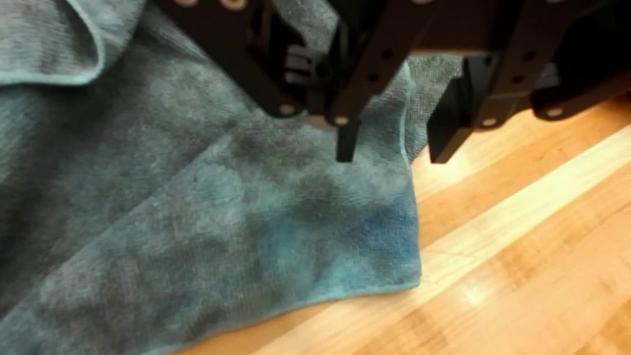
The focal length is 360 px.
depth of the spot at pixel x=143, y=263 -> 16.2 cm
